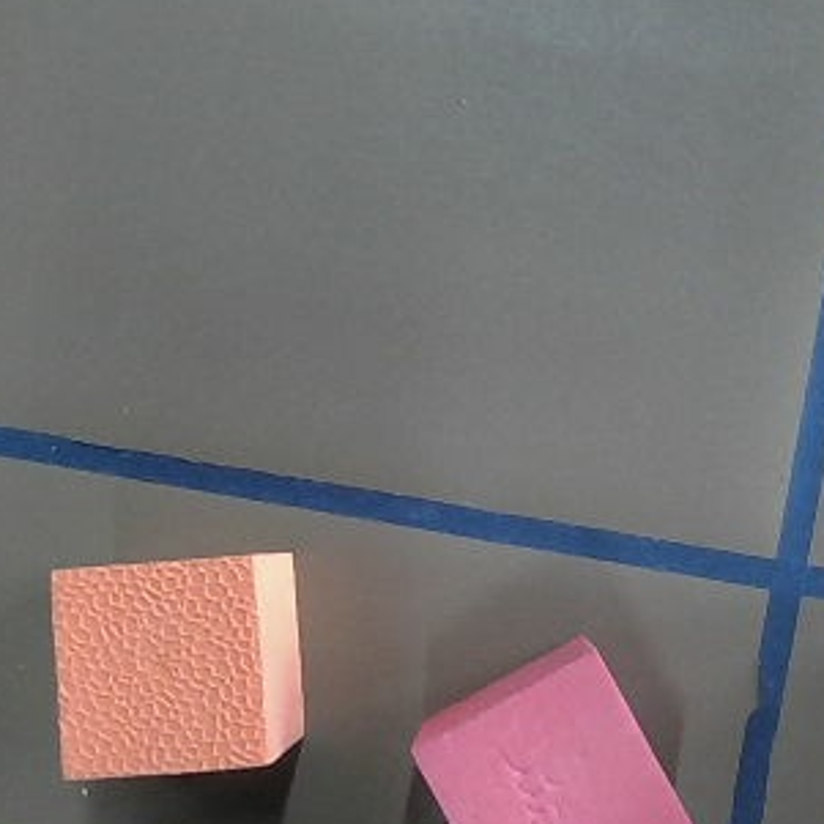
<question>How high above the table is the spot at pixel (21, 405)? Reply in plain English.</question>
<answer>Its height is 0.0 cm.</answer>
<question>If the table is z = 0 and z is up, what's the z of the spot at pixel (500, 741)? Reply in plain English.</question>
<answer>Its height is 5.8 cm.</answer>
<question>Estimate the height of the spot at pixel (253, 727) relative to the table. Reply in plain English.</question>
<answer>Its height is 6.1 cm.</answer>
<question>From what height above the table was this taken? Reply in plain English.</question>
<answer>It's 41.5 cm up.</answer>
